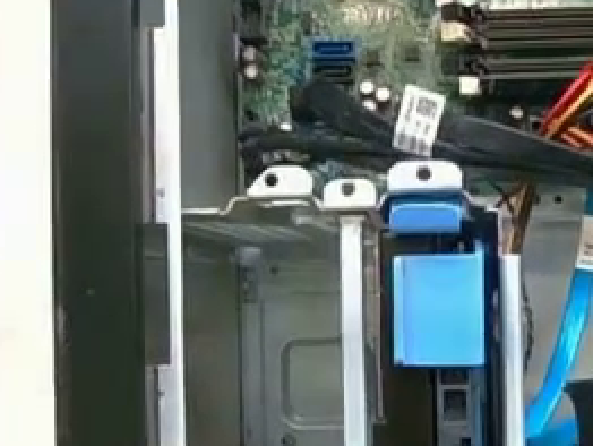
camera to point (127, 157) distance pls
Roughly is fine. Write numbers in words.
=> twenty centimetres
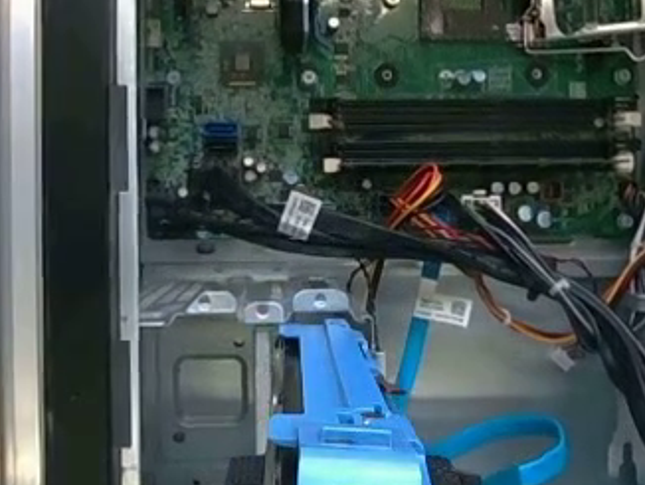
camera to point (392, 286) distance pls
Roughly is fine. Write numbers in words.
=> forty-one centimetres
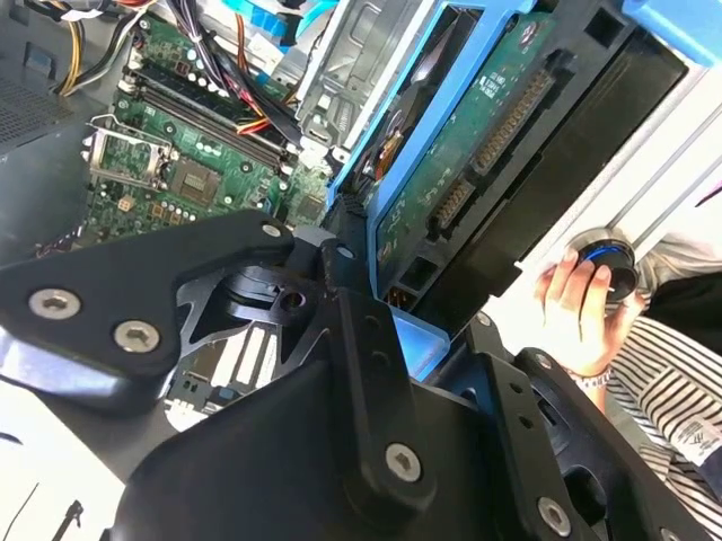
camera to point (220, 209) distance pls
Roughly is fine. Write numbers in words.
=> forty-five centimetres
